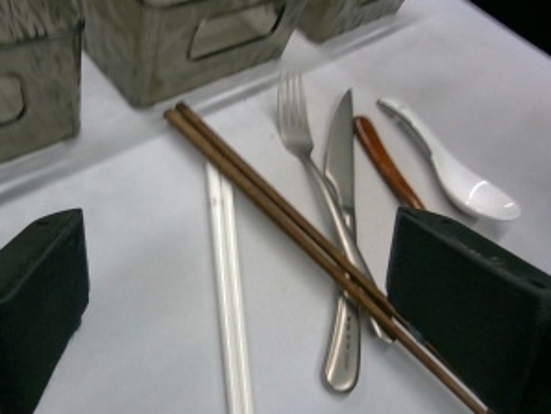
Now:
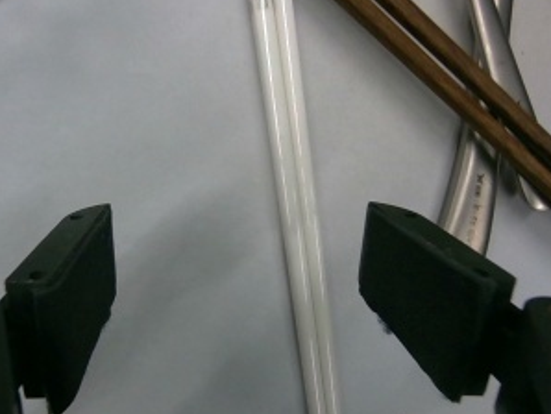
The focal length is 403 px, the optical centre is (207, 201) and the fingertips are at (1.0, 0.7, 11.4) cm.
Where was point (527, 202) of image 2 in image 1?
[379, 337]
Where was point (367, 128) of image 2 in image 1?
[278, 281]
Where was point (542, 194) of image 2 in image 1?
[385, 330]
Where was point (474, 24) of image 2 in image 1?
[336, 231]
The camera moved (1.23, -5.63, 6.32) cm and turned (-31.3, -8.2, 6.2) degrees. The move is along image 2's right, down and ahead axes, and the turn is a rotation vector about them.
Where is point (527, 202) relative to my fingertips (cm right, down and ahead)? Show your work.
Same point in image 1: (379, 337)
Lens distortion: small
Corrected for the turn = (379, 337) rotated by (31.3, 8.2, -6.2) degrees = (451, 88)
Shift in y = 88 − 202 = -114 px
Pixels from centre = 88 − 201 = -113 px
Depth = (focal length × move down − pixels from centre × move ahead) ÷ shift = (403 × (-5.63) − (-113) × 6.32) ÷ (-114) = (-2268.89 − (-714.16)) ÷ (-114) = -1554.73 ÷ (-114) = 13.6 cm
Right of the camera ≈ 11.0 cm
Down from the camera ≈ 0.0 cm
From the fingertips = (right, down, depth) − fingertips = (11.0, 0.0, 13.6) − (1.0, 0.7, 11.4) = (10.0, -0.7, 2.2) cm
Would closing now pinch that exact spot? no
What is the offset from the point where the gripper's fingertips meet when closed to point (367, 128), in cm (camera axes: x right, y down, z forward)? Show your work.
Same point in image 1: (278, 281)
Lens distortion: small
Corrected for the turn = (278, 281) rotated by (31.3, 8.2, -6.2) degrees = (342, 40)
Shift in y = 40 − 128 = -88 px
Pixels from centre = 40 − 201 = -161 px
Depth = (focal length × move down − pixels from centre × move ahead) ÷ shift = (403 × (-5.63) − (-161) × 6.32) ÷ (-88) = (-2268.89 − (-1017.52)) ÷ (-88) = -1251.37 ÷ (-88) = 14.2 cm
Right of the camera = (x − centre x) × depth ÷ focal length = (367 − 207) × 14.2 ÷ 403 = 5.6 cm
Down from the camera = (y − centre y) × depth ÷ focal length = (128 − 201) × 14.2 ÷ 403 = -2.6 cm
From the fingertips = (right, down, depth) − fingertips = (5.6, -2.6, 14.2) − (1.0, 0.7, 11.4) = (4.6, -3.3, 2.8) cm
Would closing now pinch that exact spot? no
